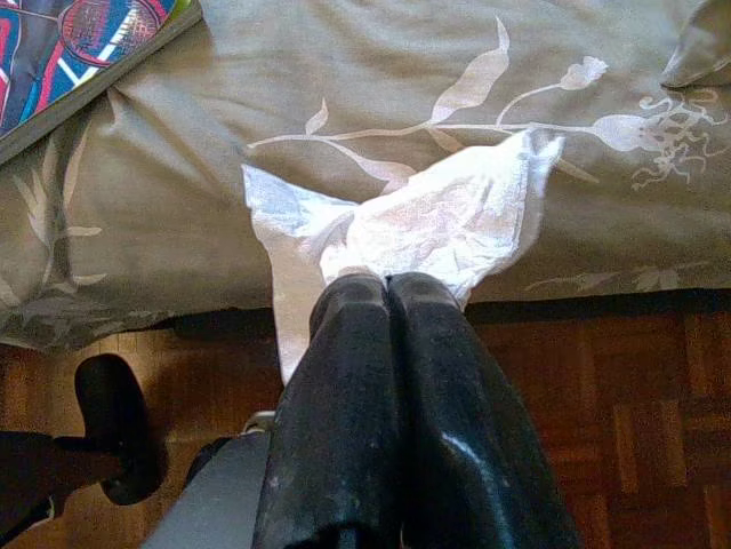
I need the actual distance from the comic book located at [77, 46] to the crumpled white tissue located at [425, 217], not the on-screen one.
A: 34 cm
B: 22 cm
B: 22 cm
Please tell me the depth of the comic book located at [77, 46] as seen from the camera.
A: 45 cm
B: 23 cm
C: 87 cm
B: 23 cm
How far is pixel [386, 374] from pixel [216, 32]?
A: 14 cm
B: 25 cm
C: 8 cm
B: 25 cm
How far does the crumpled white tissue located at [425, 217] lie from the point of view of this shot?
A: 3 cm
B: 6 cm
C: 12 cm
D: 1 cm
C: 12 cm
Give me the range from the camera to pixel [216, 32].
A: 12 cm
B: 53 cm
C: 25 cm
C: 25 cm
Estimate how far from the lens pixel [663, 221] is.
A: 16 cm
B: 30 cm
B: 30 cm
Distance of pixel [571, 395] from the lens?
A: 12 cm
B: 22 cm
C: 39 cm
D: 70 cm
D: 70 cm
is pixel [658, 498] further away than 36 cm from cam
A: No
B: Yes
B: Yes
